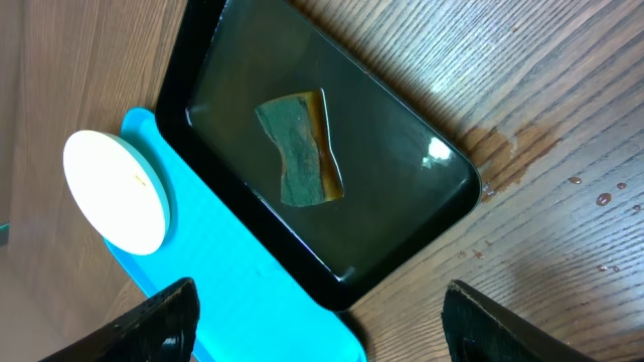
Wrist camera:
> Measured directly from the gripper's fingertips, is the glossy black tray at (254,55) at most 4 inches away? Write 1 for yes and 0 for no.
0
> Along the horizontal axis, does the gripper sit right of the turquoise tray at (265,325)? Write 1 for yes and 0 for no.
1
> Does pushing the gripper 21 inches ahead make its fingertips overshoot the turquoise tray at (265,325)? Write 1 for yes and 0 for no.
1
